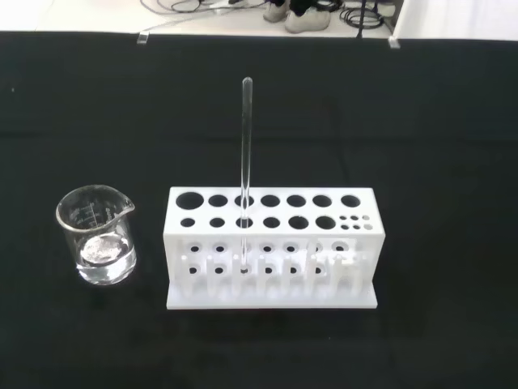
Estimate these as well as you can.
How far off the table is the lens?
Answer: It's 18.3 in up.
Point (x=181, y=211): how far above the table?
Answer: Its height is 3.5 in.
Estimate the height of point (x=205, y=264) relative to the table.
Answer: It's 1.7 in up.
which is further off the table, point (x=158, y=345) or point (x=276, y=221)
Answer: Point (x=276, y=221) is higher.
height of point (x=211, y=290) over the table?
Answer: It's 0.6 in up.
